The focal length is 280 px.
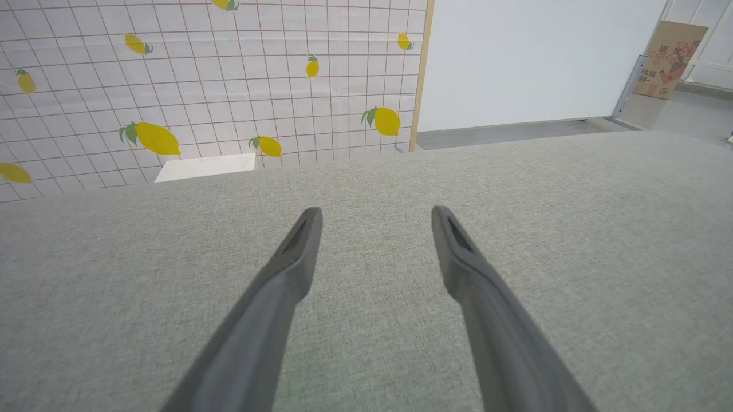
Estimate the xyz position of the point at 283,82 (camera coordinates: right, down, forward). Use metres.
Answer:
(-0.192, -0.268, 0.665)

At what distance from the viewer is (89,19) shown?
49.6 cm

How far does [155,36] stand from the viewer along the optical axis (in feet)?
1.78

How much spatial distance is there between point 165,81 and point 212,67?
0.337ft

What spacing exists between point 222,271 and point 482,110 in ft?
3.65

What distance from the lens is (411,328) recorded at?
0.13 m

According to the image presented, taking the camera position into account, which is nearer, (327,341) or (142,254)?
(327,341)

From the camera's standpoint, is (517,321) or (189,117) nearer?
(517,321)

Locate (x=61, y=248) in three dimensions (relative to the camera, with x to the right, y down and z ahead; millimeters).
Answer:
(-197, 35, 173)

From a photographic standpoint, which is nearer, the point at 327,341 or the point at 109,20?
the point at 327,341

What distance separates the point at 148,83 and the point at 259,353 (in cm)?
73.7

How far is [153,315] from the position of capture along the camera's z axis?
13.6 centimetres

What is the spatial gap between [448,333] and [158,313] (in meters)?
0.14

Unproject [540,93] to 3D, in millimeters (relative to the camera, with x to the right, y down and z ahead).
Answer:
(704, -406, 1101)

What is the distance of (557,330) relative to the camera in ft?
0.44

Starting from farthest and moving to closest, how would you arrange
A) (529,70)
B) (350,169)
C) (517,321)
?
(529,70) > (350,169) > (517,321)

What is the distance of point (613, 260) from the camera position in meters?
0.17

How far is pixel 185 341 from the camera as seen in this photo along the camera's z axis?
0.13 m

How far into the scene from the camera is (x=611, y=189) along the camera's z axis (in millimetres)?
246

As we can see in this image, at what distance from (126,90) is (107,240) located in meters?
0.58

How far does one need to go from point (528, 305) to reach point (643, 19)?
1564mm

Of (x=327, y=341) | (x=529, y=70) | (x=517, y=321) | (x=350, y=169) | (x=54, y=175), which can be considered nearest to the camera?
(x=517, y=321)

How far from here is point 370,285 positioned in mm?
154
